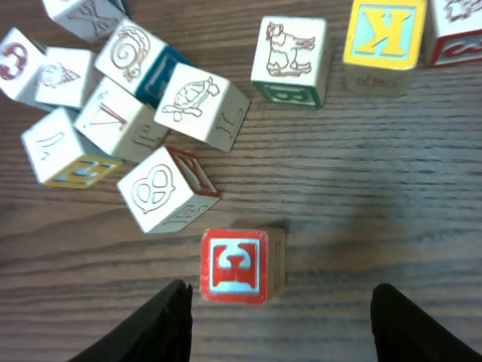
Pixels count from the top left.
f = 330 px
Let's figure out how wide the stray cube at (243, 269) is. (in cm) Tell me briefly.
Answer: Somewhere near 3.8cm.
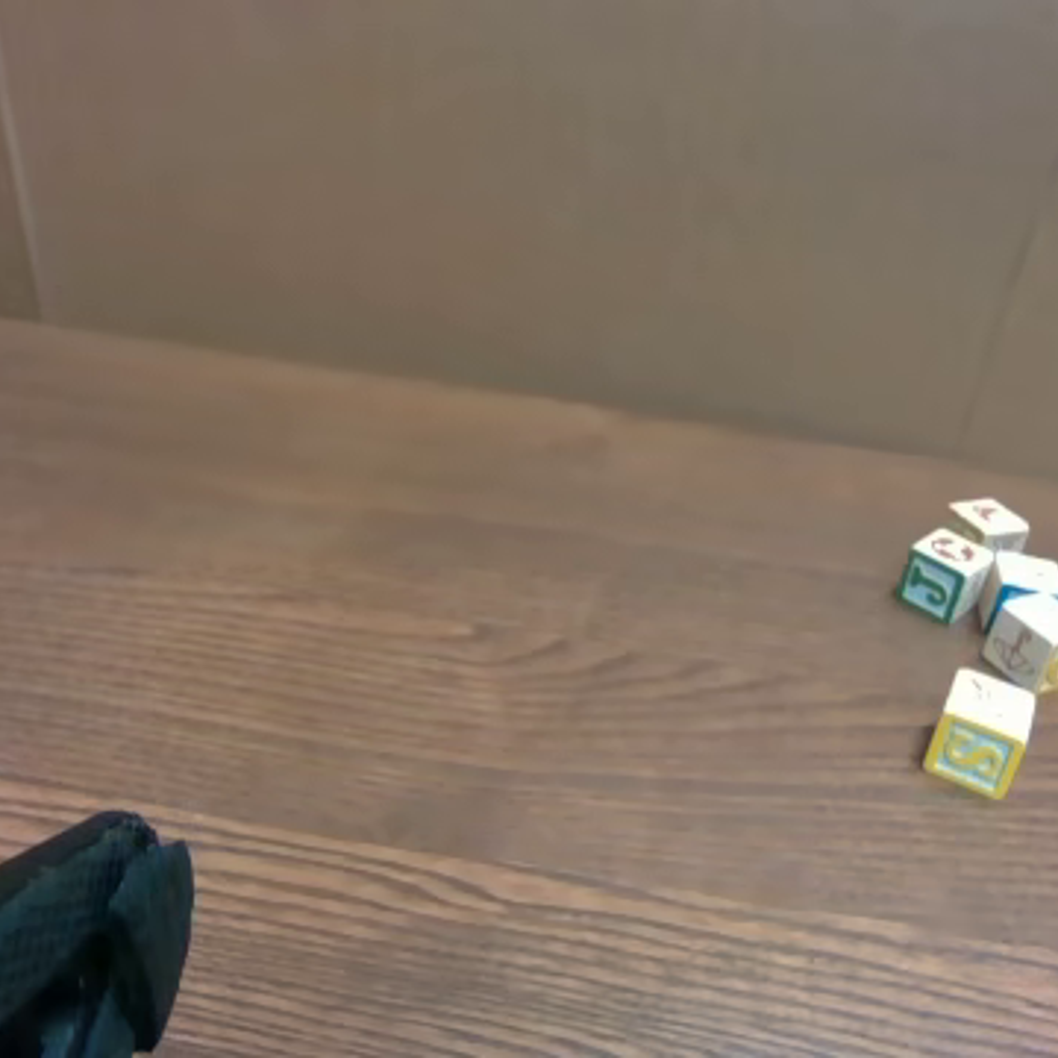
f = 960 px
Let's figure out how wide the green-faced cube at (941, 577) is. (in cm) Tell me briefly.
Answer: Somewhere near 3.4cm.
